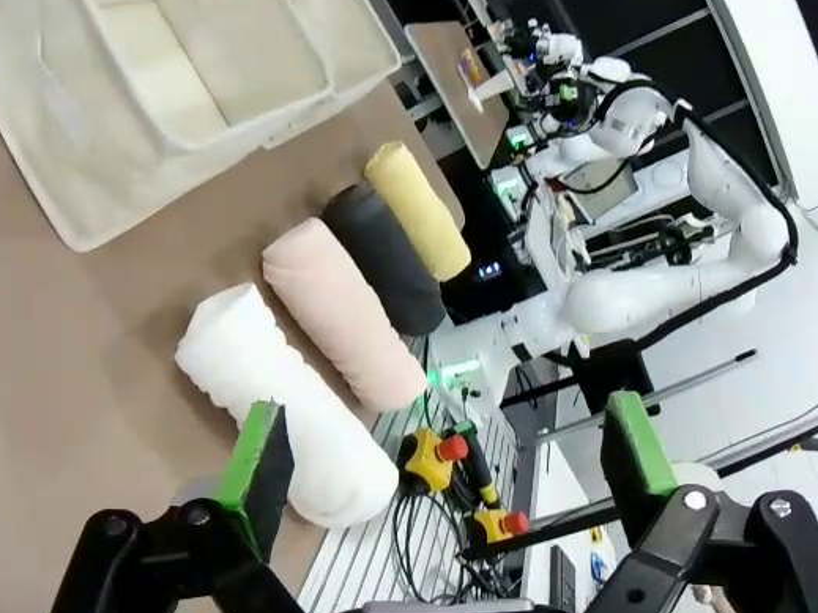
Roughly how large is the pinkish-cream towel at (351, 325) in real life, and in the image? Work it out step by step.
Real span ≈ 21.0 cm
Opposite edges: (283, 235), (409, 402)
Span in the image = √((409 − 283)² + (402 − 235)²) = 209 px
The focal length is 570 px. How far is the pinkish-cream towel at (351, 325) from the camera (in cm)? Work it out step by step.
Depth = focal length × real span / span in the image = 570 × 21.0 / 209 = 57.3 cm
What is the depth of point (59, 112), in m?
0.31
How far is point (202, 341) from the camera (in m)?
0.38
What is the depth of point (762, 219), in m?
0.85
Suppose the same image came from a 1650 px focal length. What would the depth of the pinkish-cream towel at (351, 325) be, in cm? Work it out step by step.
Depth = focal length × real span / span in the image = 1650 × 21.0 / 209 = 165.8 cm
